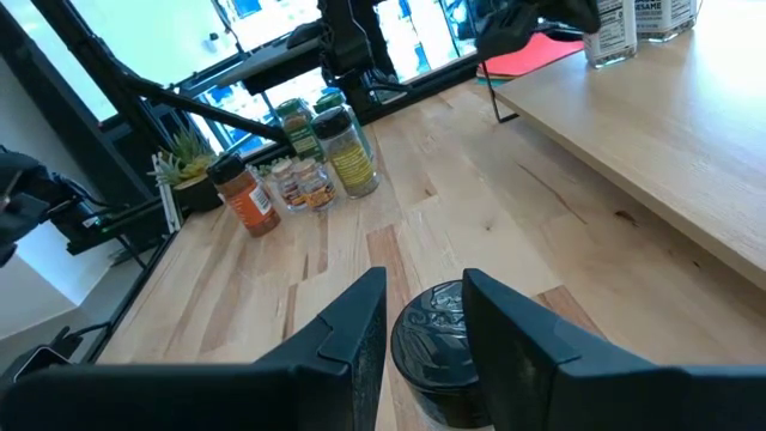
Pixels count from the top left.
**In the camera view, which way is the black-lidded jar seen at (x=429, y=337) from the dark-lidded jar seen at (x=243, y=193): left or right?**
right

**To bring the black-lidded jar seen at (x=429, y=337) over to the dark-lidded jar seen at (x=243, y=193), does the robot need to move it down or up in the image?**
up

**Would a finger opening of 5.8 centimetres be too small for the dark-lidded jar seen at (x=243, y=193)?**
no

**Compared with the dark-lidded jar seen at (x=243, y=193), is the black-lidded jar seen at (x=429, y=337) closer to the camera or farther from it?**
closer

